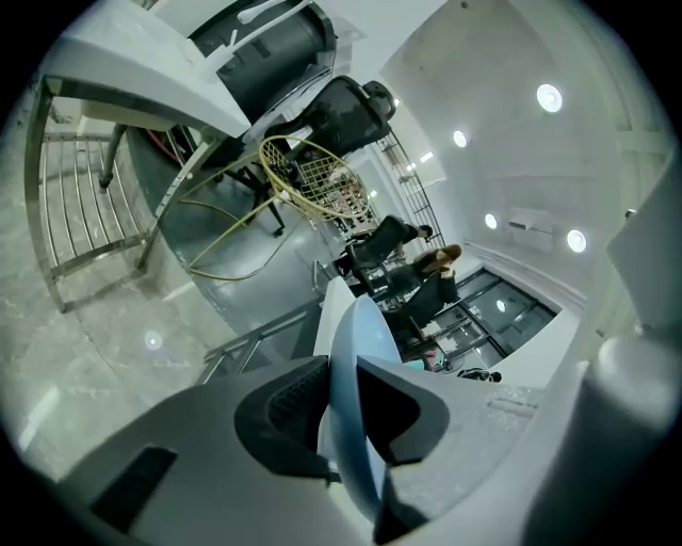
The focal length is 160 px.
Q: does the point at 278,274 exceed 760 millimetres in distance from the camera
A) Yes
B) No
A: A) Yes
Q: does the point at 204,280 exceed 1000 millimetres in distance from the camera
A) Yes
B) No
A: B) No
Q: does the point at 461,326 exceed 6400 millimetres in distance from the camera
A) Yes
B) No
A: B) No
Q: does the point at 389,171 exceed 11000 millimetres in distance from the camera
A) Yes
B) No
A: B) No
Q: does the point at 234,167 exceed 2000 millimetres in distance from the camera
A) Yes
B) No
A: B) No
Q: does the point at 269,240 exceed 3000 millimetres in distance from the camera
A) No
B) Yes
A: A) No
